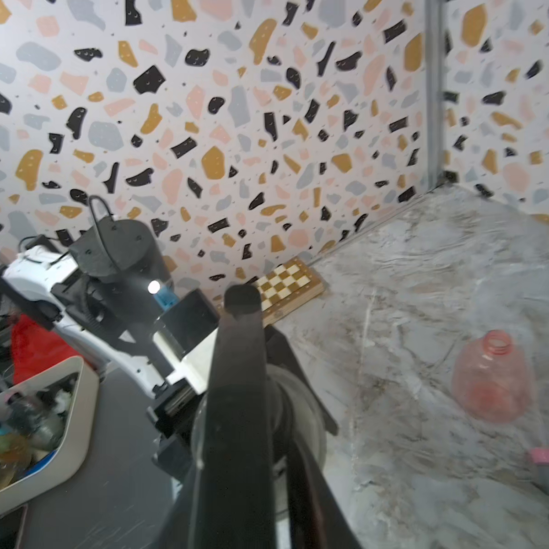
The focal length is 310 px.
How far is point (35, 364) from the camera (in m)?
0.77
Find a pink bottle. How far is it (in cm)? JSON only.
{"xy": [491, 387], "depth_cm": 39.5}
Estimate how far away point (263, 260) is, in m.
0.84
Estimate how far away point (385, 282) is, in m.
0.66
